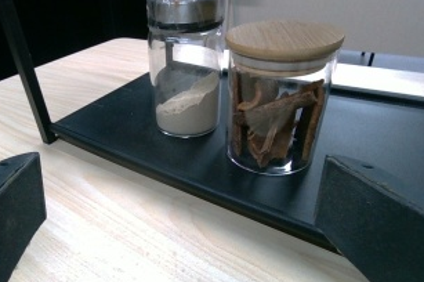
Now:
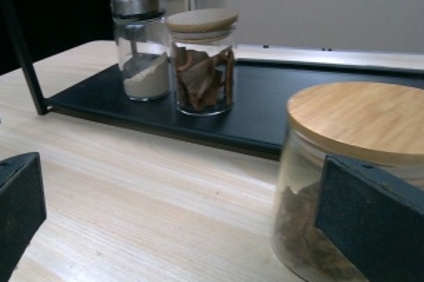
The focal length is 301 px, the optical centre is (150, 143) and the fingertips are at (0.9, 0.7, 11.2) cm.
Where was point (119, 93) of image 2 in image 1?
[149, 121]
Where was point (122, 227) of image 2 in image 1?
out of view
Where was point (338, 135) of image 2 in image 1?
out of view
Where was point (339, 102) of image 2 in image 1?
out of view
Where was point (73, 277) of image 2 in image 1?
out of view
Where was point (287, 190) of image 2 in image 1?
out of view
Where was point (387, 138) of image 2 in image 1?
out of view
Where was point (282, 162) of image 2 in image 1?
out of view
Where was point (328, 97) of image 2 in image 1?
out of view
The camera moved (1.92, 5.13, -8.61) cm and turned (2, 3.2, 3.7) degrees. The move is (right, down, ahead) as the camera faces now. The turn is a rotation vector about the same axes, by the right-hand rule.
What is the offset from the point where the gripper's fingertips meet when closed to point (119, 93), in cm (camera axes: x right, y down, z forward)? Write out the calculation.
Match in image 1: (149, 121)
Lens distortion: small
Corrected for the turn = (149, 121) rotated by (-2, -3.2, -3.7) degrees = (131, 132)
Disparity in y = 132 - 93 = 39 px
Pixels from centre = 132 - 143 = -11 px
Depth = (focal length * move down - pixels from centre * move ahead) / disparity = (301 * 5.13 - (-11) * (-8.61)) / 39 = (1544.13 - 94.71) / 39 = 1449.42 / 39 = 37.2 cm
Right of the camera = (x - centre x) * depth / focal length = (119 - 150) * 37.2 / 301 = -3.8 cm
Down from the camera = (y - centre y) * depth / focal length = (93 - 143) * 37.2 / 301 = -6.2 cm
From the fingertips = (right, down, depth) - fingertips = (-3.8, -6.2, 37.2) - (0.9, 0.7, 11.2) = (-4.7, -6.9, 26.0) cm
If I closed now, would that point be between the fingertips? no
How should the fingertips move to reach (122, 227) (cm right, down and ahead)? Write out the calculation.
Match in image 1: out of view, so can't triangulate
Depth by eye ≈ 19.7 cm
Right of the camera = (x - centre x) * depth / focal length = (122 - 150) * 19.7 / 301 = -1.8 cm
Down from the camera = (y - centre y) * depth / focal length = (227 - 143) * 19.7 / 301 = 5.5 cm
From the fingertips = (right, down, depth) - fingertips = (-1.8, 5.5, 19.7) - (0.9, 0.7, 11.2) = (-2.7, 4.8, 8.5) cm
If I closed now, would that point be between the fingertips? no
